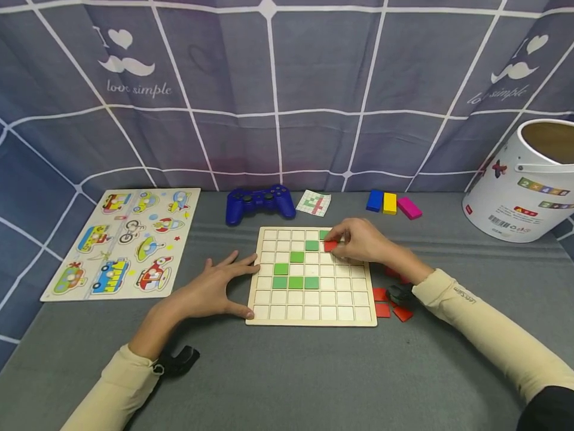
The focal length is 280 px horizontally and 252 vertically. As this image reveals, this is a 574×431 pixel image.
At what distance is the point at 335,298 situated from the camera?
19.35 inches

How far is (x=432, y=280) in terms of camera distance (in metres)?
0.398

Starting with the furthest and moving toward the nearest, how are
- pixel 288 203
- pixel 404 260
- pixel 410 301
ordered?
pixel 288 203 > pixel 410 301 > pixel 404 260

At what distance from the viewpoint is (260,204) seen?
608 mm

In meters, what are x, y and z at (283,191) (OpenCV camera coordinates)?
(-0.006, -0.058, 0.618)

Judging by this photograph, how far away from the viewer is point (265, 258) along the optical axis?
55.2 centimetres

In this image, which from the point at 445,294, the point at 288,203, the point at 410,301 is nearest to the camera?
the point at 445,294

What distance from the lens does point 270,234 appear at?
589 millimetres

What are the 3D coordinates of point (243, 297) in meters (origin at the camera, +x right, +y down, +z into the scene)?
(-0.077, 0.162, 0.501)

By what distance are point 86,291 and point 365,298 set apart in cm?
50.1

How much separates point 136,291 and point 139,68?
0.414 m

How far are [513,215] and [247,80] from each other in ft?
1.829

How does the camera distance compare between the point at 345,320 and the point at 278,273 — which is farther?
the point at 278,273

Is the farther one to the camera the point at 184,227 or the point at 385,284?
the point at 184,227

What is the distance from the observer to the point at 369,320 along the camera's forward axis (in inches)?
18.15

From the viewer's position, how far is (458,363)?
414mm

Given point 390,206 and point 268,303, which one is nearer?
point 268,303

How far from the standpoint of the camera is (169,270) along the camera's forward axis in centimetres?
54.4

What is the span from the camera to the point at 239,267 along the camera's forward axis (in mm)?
493

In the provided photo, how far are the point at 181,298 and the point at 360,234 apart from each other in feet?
0.992

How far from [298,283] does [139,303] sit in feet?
0.926

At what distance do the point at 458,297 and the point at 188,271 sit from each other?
1.510 feet

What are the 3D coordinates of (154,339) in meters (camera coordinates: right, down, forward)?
(-0.175, 0.183, 0.382)
